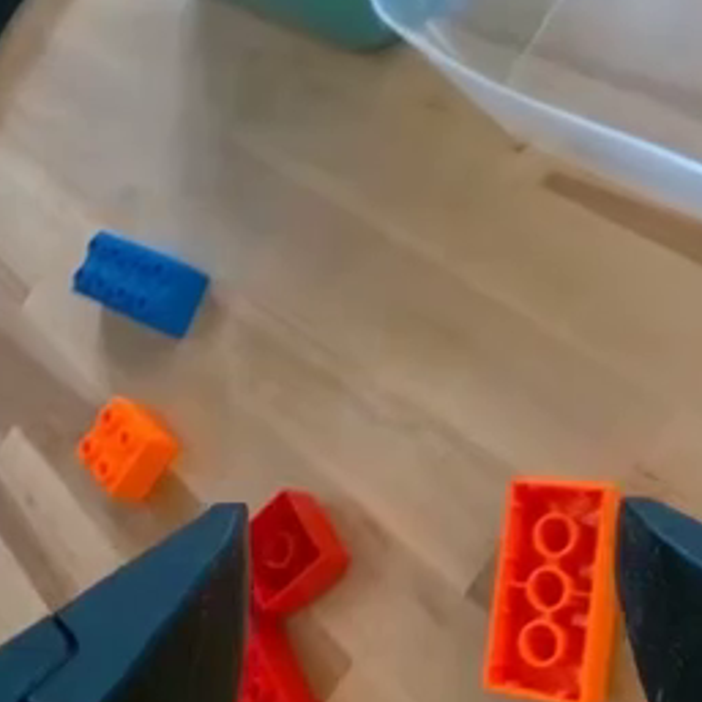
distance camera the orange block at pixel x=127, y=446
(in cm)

around 38 cm

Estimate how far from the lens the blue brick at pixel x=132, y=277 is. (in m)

around 0.40 m

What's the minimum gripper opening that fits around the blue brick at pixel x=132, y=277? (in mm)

around 32 mm

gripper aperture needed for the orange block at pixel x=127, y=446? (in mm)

around 37 mm

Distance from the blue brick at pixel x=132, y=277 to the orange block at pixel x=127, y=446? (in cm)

around 8 cm

